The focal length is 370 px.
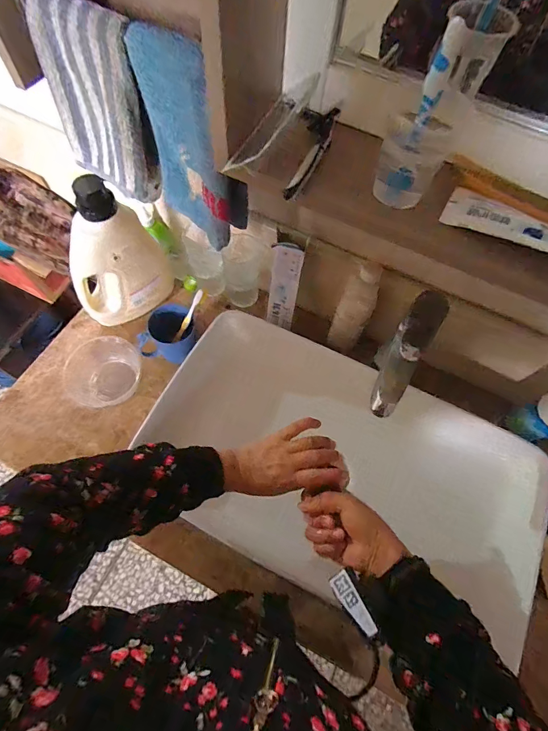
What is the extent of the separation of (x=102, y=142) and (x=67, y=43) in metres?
0.106

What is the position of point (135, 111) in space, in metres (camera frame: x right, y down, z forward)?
(-0.167, -0.307, 0.452)

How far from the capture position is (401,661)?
34.3 centimetres

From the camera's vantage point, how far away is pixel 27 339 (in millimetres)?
1055

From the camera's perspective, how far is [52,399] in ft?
2.296

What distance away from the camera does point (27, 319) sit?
102.1cm

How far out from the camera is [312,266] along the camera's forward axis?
696 mm

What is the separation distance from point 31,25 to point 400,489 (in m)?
0.813

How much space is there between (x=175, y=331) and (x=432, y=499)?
549 millimetres

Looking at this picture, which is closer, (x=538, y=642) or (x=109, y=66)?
(x=109, y=66)

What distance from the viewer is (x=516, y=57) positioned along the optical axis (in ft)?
2.150

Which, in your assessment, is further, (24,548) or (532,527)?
(532,527)

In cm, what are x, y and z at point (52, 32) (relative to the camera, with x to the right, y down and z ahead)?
(-23.8, -35.8, 40.3)

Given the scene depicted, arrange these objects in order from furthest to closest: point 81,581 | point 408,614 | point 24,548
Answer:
1. point 81,581
2. point 408,614
3. point 24,548

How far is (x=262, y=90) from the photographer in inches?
16.36

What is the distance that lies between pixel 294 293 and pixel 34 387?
52.7 cm

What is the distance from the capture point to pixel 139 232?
0.629 metres

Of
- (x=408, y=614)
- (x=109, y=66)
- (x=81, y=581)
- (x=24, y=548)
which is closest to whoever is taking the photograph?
(x=24, y=548)

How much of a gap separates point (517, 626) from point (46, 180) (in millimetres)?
1214

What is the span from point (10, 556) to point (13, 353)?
0.968 meters

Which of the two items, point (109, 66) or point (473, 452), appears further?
point (473, 452)

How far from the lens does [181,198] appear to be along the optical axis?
0.523 m

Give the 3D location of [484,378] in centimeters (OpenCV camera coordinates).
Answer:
(41.6, 2.7, 73.5)
